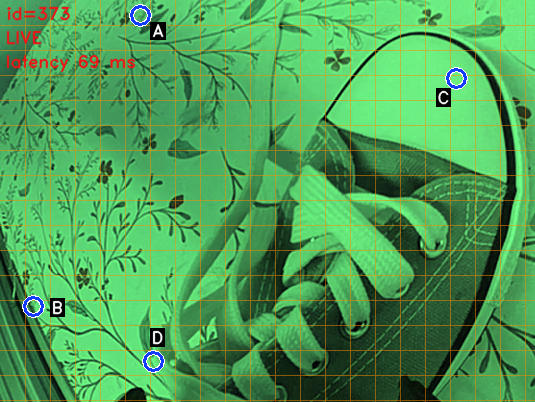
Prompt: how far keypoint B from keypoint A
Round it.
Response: ~27cm

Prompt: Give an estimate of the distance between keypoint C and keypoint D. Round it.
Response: ~20cm

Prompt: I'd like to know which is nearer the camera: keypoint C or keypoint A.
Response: keypoint C

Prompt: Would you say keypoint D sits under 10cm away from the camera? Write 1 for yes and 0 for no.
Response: 0

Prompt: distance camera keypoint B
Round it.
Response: ~27cm

